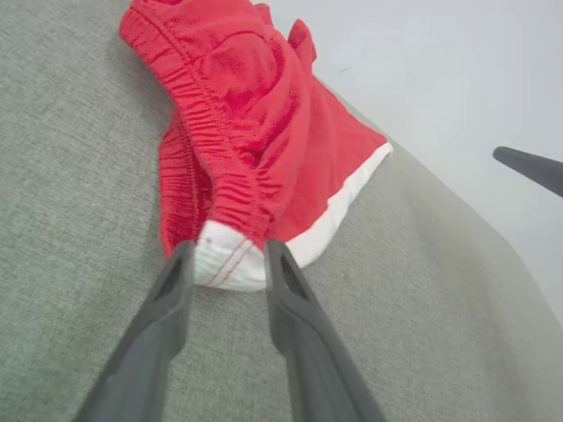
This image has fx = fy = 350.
The range from the camera to the point at (23, 395) is 8.7 cm.
The point at (310, 252) has a depth from the camera of 19.2 cm.
Of the point at (61, 137) and the point at (559, 226), the camera is closer to the point at (61, 137).
A string stretched from the point at (540, 399) to the point at (31, 41) would measure 46.1 cm.
The point at (481, 285) is at a depth of 36.5 cm.
